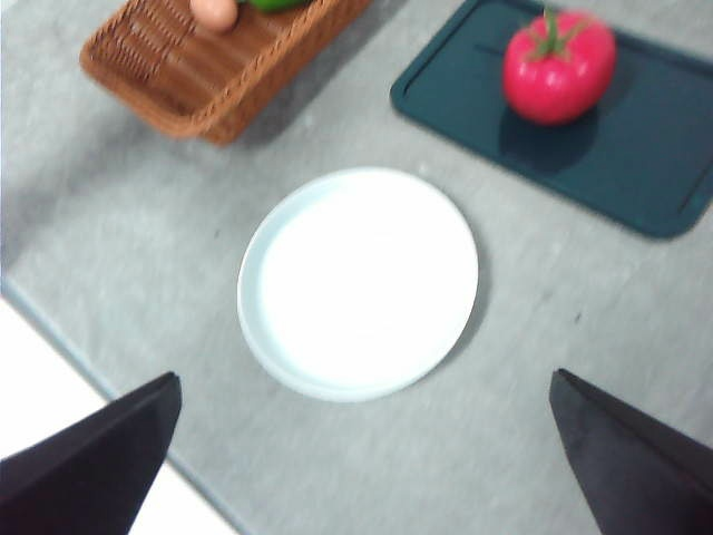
Is the round white plate small enough across to fit a 100 millimetres opening? Answer yes or no. No.
Which of the tomato and the table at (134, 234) is at the front, depth-wise? Looks like the tomato.
What's the depth to the round white plate? No need to be exact. It's about 393 millimetres away.
